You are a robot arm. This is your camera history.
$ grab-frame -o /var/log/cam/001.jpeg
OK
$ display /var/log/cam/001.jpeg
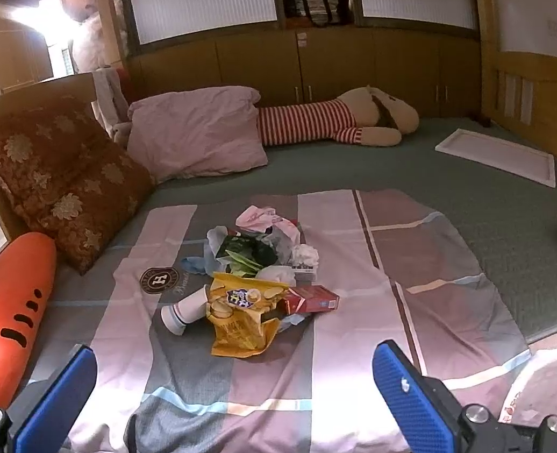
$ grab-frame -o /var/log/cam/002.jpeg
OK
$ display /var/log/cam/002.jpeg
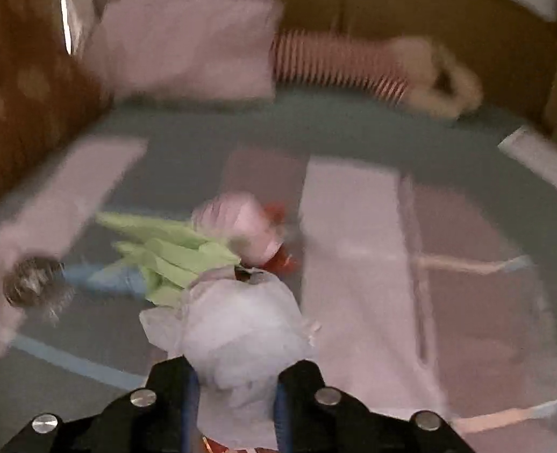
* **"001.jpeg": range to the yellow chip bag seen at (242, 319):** 17.3 inches
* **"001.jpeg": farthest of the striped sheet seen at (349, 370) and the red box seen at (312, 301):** the red box
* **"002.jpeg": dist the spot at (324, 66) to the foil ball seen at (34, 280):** 33.1 inches
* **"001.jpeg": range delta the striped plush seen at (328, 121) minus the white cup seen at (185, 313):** 30.9 inches
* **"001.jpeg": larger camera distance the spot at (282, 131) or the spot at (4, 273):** the spot at (282, 131)
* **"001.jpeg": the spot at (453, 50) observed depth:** 55.3 inches
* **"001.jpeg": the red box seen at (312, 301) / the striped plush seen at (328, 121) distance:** 36.8 inches
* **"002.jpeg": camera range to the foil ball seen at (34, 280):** 11.5 inches
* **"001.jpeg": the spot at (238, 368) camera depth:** 16.9 inches
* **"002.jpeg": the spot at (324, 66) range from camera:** 32.9 inches
